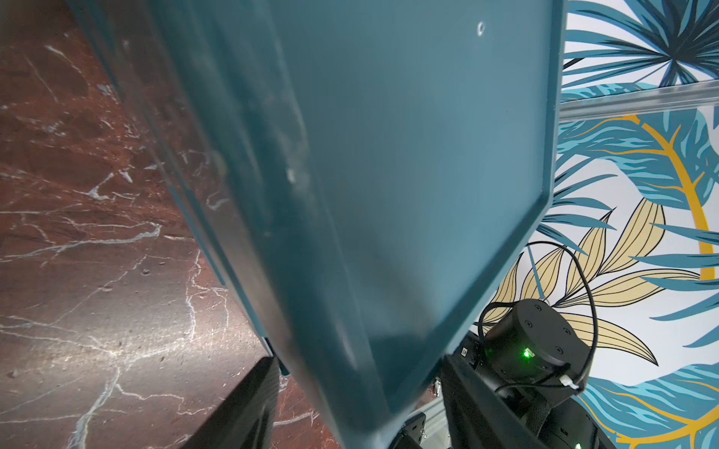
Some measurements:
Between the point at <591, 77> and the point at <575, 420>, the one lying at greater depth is the point at <591, 77>.
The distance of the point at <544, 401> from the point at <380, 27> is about 0.32 m.
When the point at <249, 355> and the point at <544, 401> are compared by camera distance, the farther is the point at <249, 355>.
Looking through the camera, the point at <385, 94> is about 0.07 m away.
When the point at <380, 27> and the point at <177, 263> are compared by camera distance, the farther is the point at <177, 263>.
